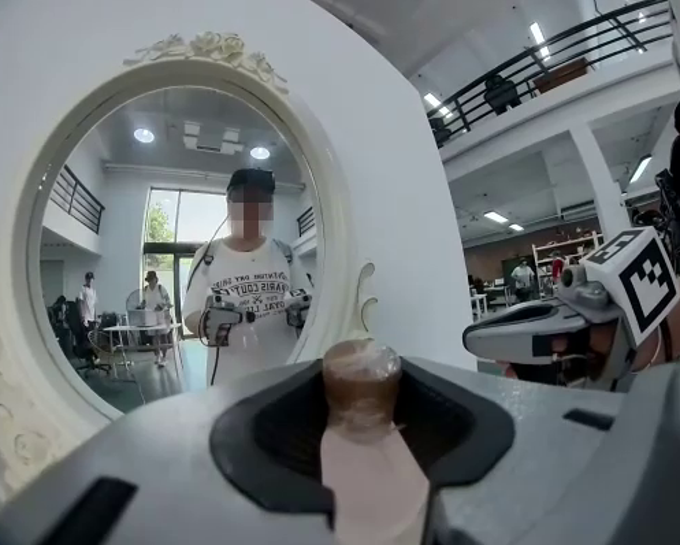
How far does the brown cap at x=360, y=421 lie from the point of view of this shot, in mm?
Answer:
81 mm.
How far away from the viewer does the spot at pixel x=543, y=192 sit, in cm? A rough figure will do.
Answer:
Approximately 247 cm.
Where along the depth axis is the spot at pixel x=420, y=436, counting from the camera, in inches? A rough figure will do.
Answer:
Depth: 3 in.
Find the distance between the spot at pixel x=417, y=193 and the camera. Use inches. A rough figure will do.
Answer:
Estimated at 22 in.
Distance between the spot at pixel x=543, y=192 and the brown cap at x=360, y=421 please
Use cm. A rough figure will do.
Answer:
447 cm or so.
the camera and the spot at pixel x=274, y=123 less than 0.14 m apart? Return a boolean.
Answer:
false
